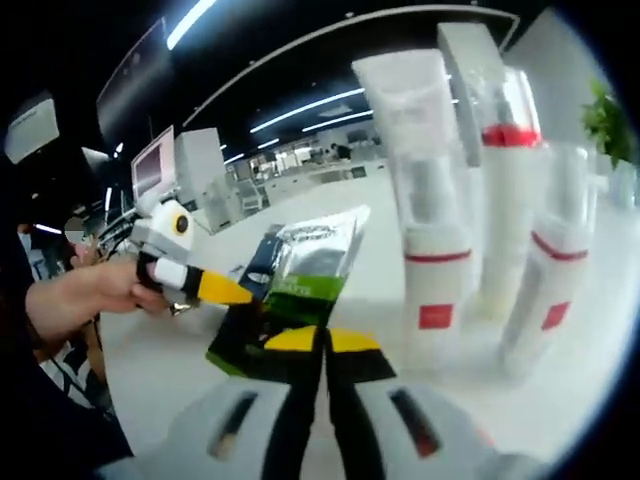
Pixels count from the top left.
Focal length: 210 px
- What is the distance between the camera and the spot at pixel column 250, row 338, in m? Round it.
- About 0.15 m.
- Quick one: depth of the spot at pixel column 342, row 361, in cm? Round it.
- About 8 cm.
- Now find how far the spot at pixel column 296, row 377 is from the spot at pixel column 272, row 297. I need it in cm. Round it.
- About 10 cm.
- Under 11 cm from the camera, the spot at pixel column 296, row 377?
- Yes.
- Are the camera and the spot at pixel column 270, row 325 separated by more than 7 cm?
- Yes.
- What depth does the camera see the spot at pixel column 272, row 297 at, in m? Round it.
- About 0.17 m.
